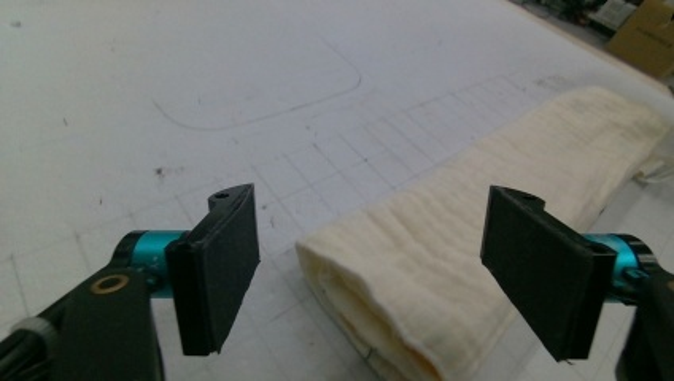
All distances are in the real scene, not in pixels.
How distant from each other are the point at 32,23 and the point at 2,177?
0.439ft

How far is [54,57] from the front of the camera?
201mm

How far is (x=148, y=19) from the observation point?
24.9 centimetres

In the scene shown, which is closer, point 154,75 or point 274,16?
point 154,75

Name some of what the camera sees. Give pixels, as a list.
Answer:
- folded cream towel (479, 230)

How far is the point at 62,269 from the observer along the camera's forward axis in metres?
0.127

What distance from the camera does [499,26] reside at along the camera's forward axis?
40.8cm

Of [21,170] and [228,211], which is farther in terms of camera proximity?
[21,170]

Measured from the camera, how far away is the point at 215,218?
79 millimetres

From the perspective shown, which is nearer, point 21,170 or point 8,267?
point 8,267

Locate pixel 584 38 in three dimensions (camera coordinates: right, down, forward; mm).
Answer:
(1860, -1146, 2579)

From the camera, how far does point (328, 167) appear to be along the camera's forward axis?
19.1 centimetres

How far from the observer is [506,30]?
0.401 metres

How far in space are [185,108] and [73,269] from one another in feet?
0.340

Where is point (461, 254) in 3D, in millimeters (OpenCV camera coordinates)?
(52, 27, 144)

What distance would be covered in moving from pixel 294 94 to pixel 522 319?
0.594 feet

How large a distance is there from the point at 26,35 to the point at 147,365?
0.258 meters

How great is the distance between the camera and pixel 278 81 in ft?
0.768
